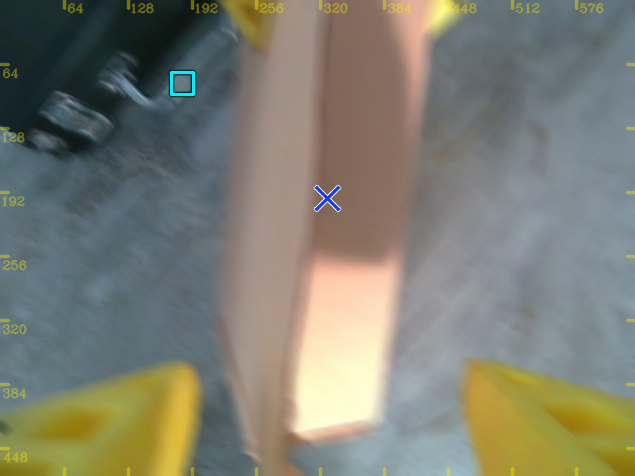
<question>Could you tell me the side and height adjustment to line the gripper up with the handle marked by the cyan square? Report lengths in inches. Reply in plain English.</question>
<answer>The sideways and vertical offset from the gripper's axis to the handle marked by the cyan square is 4.3in to the left and 2.0in up.</answer>
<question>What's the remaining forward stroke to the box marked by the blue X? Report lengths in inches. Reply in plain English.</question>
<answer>For the fingertips to be even with the box marked by the blue X, the arm must advance 0.9in.</answer>
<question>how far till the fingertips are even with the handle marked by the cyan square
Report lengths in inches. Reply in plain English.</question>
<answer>To be level with the handle marked by the cyan square, the gripper must still advance 9.5in.</answer>
